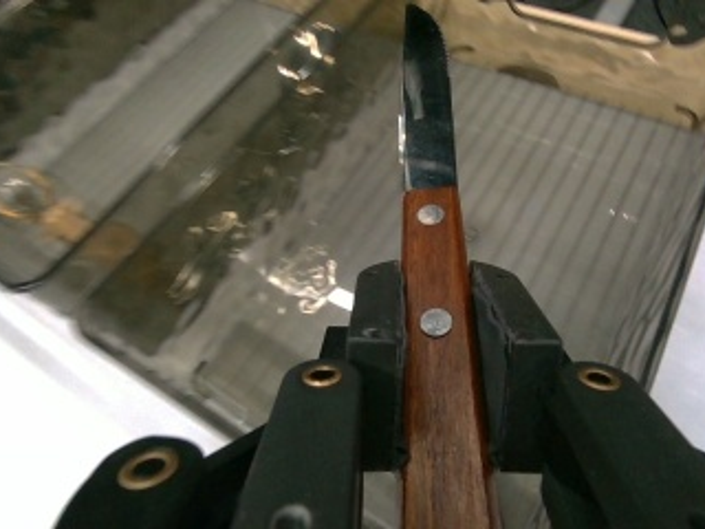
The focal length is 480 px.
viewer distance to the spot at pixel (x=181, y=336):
9.1 inches
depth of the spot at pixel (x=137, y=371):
8.9 inches
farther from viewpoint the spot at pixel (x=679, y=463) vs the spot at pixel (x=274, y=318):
the spot at pixel (x=274, y=318)
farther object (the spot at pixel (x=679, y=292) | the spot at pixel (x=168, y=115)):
the spot at pixel (x=168, y=115)
